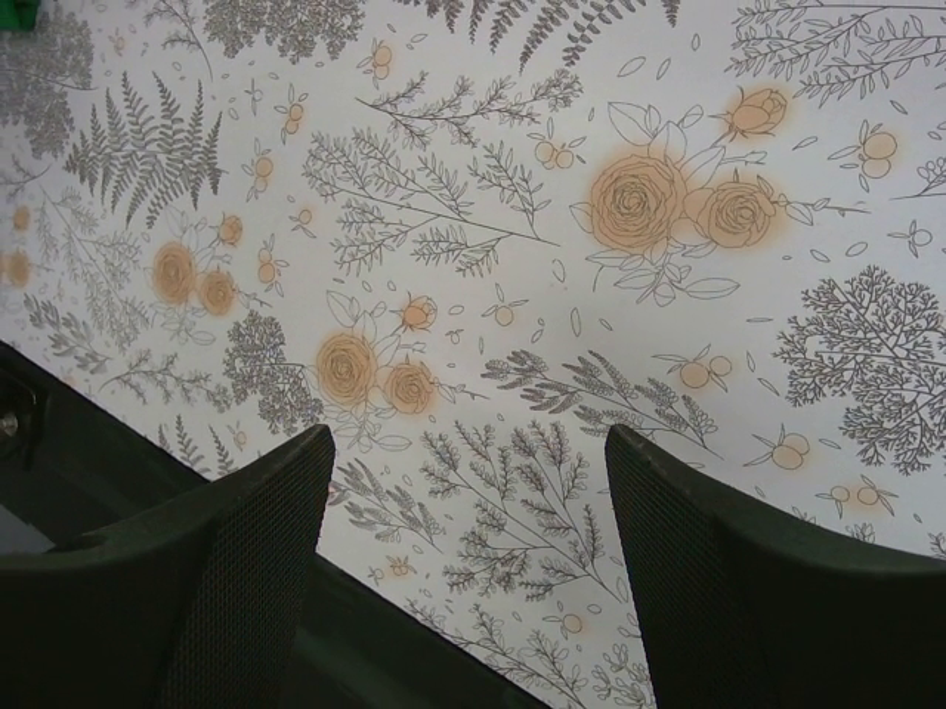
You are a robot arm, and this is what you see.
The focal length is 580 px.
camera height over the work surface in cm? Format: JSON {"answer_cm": 25.7}
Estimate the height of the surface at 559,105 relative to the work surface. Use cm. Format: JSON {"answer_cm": 0.0}
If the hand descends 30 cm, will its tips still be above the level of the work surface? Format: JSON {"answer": false}
